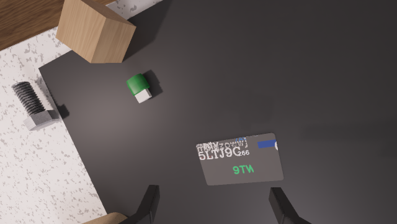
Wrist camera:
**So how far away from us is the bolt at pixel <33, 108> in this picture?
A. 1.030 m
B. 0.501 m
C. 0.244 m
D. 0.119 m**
C

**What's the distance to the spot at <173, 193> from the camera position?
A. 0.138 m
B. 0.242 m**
B

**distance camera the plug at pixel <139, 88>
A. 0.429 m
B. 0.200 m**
B

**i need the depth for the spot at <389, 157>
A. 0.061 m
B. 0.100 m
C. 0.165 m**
C

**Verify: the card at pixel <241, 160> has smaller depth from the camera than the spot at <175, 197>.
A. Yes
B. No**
A

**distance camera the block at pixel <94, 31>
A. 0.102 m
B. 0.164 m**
B

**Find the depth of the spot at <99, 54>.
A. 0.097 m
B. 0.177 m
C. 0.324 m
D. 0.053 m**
B

